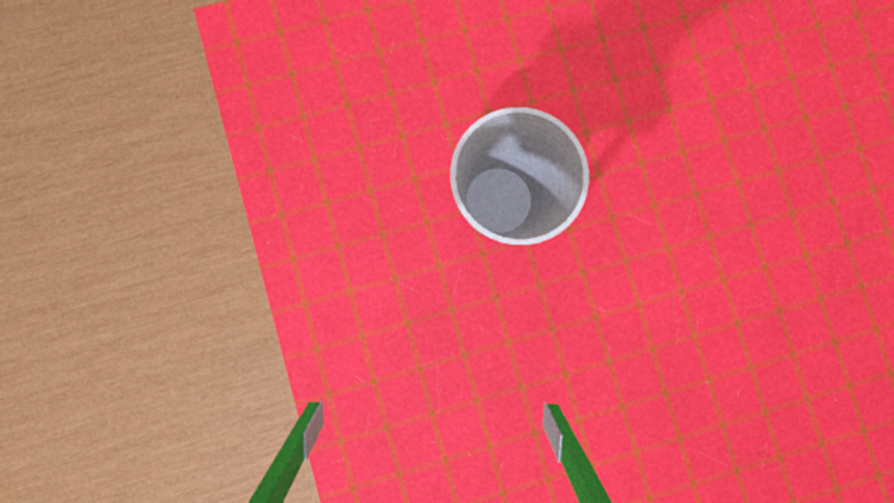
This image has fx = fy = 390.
You're trying to reach the cup. Move left or right? Right
Tell me whether the surface at 613,263 is left or right of the end effector. Right
fingers to the surface at 822,30 how far
I need it in mm. 423 millimetres
